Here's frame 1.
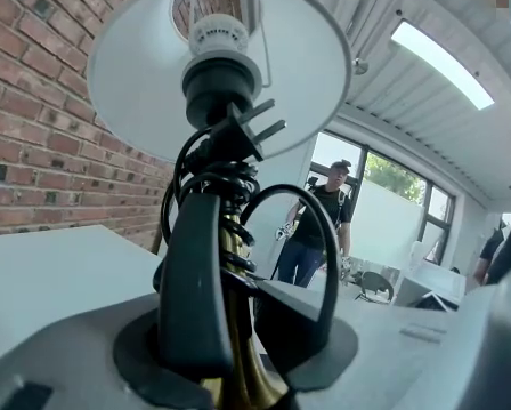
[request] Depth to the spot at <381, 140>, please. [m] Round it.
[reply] 2.3
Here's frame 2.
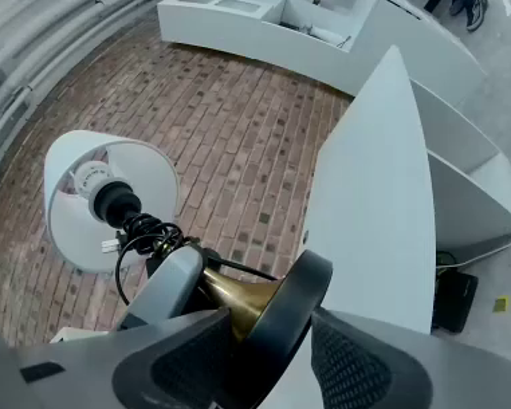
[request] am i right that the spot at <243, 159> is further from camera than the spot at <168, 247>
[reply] yes
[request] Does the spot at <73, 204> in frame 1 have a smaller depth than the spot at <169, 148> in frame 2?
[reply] yes
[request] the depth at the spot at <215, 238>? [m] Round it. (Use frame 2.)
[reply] 0.8
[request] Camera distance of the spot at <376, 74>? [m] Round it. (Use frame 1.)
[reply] 1.6
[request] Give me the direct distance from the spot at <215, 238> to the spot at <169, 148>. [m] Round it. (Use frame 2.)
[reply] 0.5
